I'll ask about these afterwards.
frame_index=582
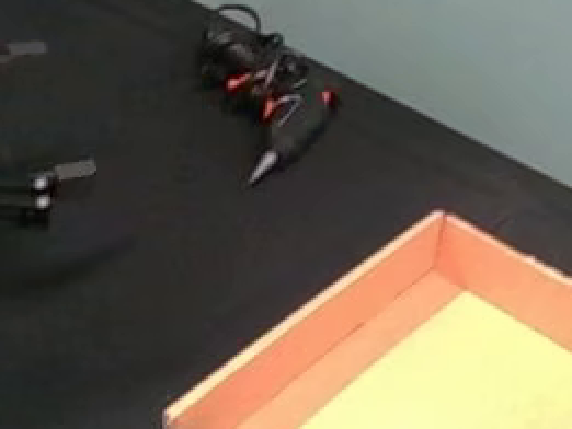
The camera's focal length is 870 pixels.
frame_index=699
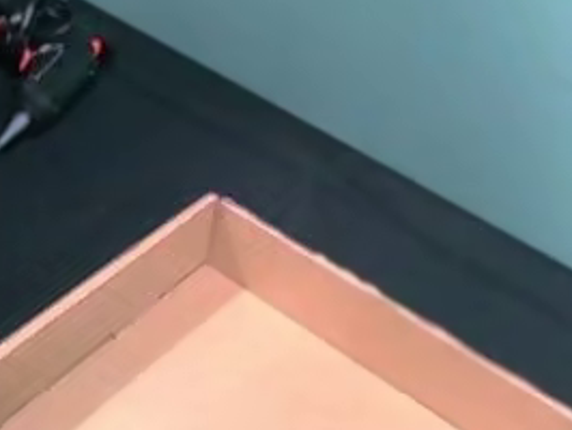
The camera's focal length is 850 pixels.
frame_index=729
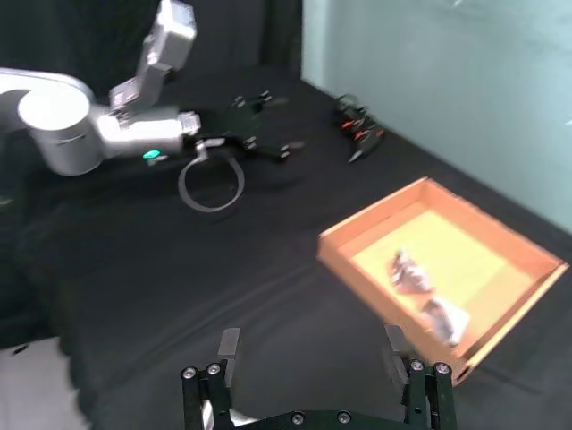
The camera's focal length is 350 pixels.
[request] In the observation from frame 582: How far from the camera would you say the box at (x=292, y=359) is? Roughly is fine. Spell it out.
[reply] Forty-one centimetres
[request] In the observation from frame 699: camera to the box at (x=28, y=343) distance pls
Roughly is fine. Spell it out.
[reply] Thirty centimetres
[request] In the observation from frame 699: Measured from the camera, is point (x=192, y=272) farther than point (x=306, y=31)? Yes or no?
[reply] No
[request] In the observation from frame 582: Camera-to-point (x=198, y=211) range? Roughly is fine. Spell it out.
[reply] Fifty-two centimetres
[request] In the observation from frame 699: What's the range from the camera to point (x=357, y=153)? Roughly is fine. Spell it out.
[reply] Forty-nine centimetres
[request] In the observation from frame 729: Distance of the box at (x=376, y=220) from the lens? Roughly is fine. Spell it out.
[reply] Forty-seven centimetres
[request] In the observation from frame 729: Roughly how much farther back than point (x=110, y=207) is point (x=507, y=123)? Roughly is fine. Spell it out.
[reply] Twenty-eight centimetres
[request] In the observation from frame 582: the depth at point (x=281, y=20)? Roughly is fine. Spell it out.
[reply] One hundred ten centimetres
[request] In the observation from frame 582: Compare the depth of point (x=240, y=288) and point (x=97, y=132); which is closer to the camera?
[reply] Point (x=240, y=288)
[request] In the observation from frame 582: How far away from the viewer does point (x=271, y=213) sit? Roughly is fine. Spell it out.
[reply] Fifty-three centimetres
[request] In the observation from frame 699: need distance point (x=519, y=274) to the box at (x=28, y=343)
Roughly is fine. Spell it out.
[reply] Twenty-five centimetres
